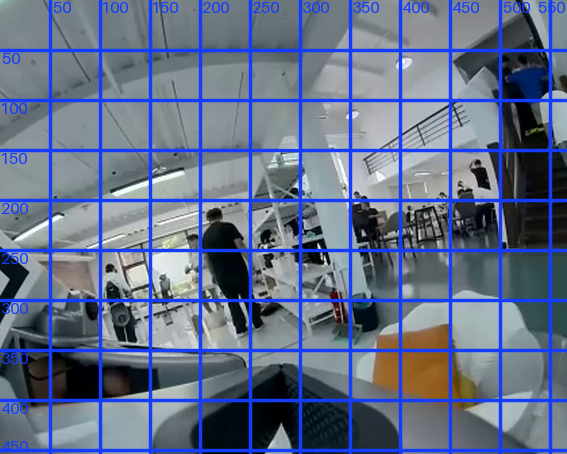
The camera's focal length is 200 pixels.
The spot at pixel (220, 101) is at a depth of 2.33 m.
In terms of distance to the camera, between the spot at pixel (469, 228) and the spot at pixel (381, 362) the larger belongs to the spot at pixel (469, 228).
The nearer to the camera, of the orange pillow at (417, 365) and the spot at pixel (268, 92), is the orange pillow at (417, 365).
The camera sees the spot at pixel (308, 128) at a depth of 2.16 m.
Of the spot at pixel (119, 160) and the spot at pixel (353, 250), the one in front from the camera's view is the spot at pixel (353, 250).
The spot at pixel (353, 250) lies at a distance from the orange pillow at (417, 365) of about 1.44 m.
